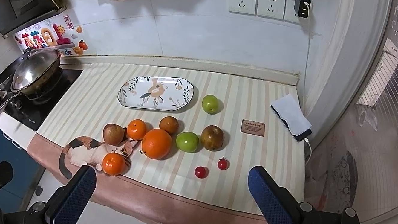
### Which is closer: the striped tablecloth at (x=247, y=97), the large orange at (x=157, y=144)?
The large orange.

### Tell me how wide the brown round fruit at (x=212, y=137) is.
62 millimetres.

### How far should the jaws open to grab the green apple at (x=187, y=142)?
62 millimetres.

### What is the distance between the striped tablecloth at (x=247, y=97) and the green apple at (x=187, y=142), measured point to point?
281 millimetres.

